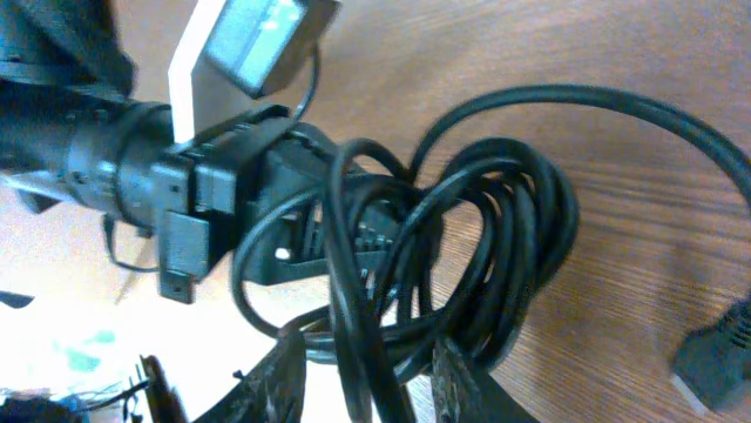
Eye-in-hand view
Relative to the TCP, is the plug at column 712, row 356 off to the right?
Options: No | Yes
Yes
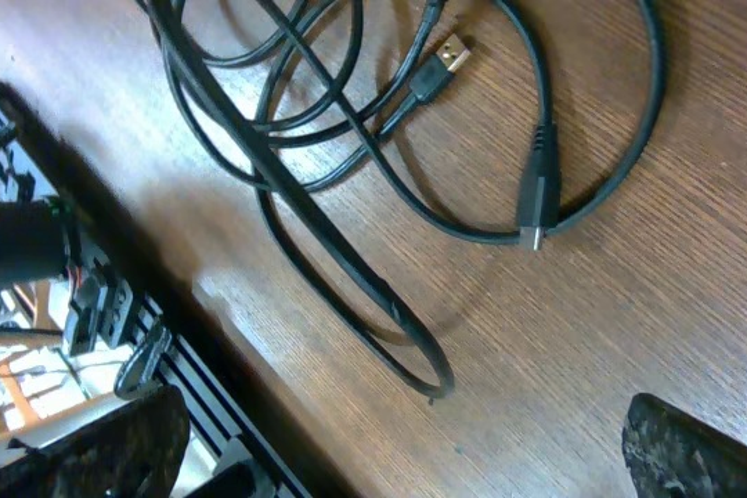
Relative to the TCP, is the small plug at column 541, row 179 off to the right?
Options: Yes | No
Yes
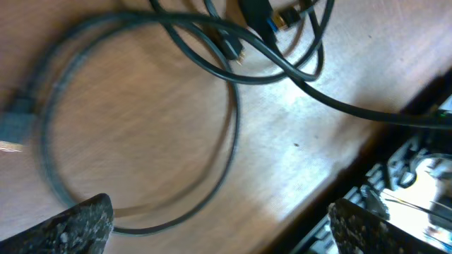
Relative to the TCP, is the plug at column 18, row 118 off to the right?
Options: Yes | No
No
